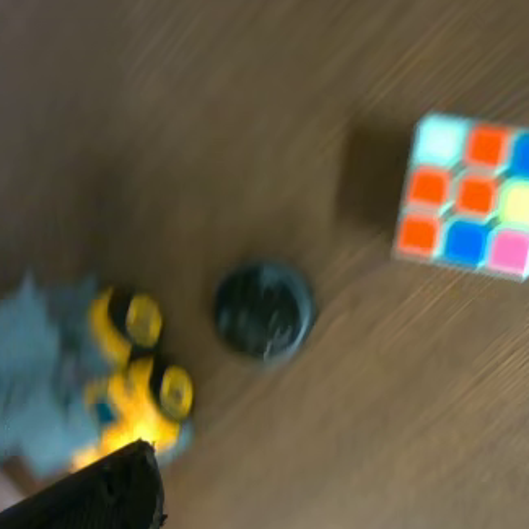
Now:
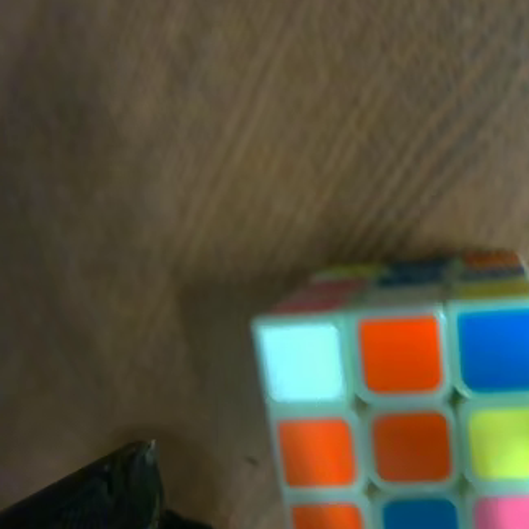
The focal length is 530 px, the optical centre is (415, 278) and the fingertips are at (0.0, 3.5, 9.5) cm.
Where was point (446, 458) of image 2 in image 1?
[490, 203]
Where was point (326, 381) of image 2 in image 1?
[447, 154]
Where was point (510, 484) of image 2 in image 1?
[516, 225]
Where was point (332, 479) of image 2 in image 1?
[433, 201]
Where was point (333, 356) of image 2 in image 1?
[455, 142]
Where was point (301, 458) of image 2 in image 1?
[421, 188]
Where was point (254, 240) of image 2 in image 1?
[406, 111]
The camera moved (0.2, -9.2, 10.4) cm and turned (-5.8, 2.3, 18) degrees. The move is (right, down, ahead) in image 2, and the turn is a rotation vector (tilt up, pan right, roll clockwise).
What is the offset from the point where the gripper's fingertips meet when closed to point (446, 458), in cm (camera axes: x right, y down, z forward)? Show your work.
Match in image 1: (490, 203)
Lens distortion: small
With the camera's turn undone = (490, 203) rotated by (5.8, -2.3, -18) degrees = (434, 132)
Disparity in y = 132 - 458 = -326 px
Pixels from centre = 132 - 278 = -146 px
Depth = (focal length * move down - pixels from centre * move ahead) / disparity = (530 * (-9.2) - (-146) * 10.4) / (-326) = (-4876 - (-1518.4)) / (-326) = -3357.6 / (-326) = 10.3 cm
Right of the camera = (x - centre x) * depth / focal length = (446 - 415) * 10.3 / 530 = 0.6 cm
Down from the camera = (y - centre y) * depth / focal length = (458 - 278) * 10.3 / 530 = 3.5 cm
Offset = (right, down, depth) - fingertips = (0.6, 3.5, 10.3) - (0.0, 3.5, 9.5) = (0.6, 0.0, 0.8) cm
Would the fingertips close on that exact spot? maybe
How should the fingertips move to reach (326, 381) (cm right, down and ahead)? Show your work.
Match in image 1: (447, 154)
Lens distortion: small
With the camera's turn undone = (447, 154) rotated by (5.8, -2.3, -18) degrees = (377, 96)
Disparity in y = 96 - 381 = -285 px
Pixels from centre = 96 - 278 = -182 px
Depth = (focal length * move down - pixels from centre * move ahead) / disparity = (530 * (-9.2) - (-182) * 10.4) / (-285) = (-4876 - (-1892.8)) / (-285) = -2983.2 / (-285) = 10.5 cm
Right of the camera = (x - centre x) * depth / focal length = (326 - 415) * 10.5 / 530 = -1.8 cm
Down from the camera = (y - centre y) * depth / focal length = (381 - 278) * 10.5 / 530 = 2.0 cm
Offset = (right, down, depth) - fingertips = (-1.8, 2.0, 10.5) - (0.0, 3.5, 9.5) = (-1.8, -1.5, 1.0) cm
Would the fingertips close on that exact spot? no
